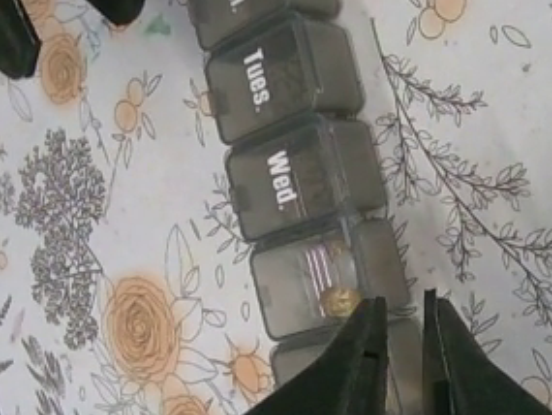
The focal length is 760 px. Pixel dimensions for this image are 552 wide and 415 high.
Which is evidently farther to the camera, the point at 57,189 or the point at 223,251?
the point at 57,189

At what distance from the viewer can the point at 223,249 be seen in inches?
10.16

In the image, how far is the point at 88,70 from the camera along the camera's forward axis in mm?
300

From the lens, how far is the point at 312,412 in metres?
0.090

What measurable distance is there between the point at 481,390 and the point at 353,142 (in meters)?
0.118

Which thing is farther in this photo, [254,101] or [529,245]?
[254,101]

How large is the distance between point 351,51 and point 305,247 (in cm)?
5.9

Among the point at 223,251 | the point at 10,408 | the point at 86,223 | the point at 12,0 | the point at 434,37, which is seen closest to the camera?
the point at 12,0

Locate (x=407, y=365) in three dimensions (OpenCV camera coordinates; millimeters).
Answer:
(35, 42, 197)

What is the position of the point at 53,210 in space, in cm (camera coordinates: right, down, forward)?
(-8.6, 0.1, 32.0)

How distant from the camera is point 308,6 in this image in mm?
207

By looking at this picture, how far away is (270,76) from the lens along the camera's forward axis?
210 mm

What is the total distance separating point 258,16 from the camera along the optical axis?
21.1cm

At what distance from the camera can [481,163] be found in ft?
0.635

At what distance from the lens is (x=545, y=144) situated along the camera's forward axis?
182 mm

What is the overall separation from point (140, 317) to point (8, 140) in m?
0.103

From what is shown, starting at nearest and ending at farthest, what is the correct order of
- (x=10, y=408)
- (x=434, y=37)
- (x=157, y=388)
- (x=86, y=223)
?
(x=434, y=37) < (x=157, y=388) < (x=86, y=223) < (x=10, y=408)

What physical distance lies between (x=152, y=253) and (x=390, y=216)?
4.06 inches

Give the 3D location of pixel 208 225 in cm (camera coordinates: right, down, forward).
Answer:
(-2.2, 0.6, 26.2)

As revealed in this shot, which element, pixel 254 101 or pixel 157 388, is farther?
pixel 157 388

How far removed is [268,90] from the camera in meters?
0.210

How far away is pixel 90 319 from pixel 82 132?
0.234 feet

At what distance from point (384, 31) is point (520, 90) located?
0.147 ft
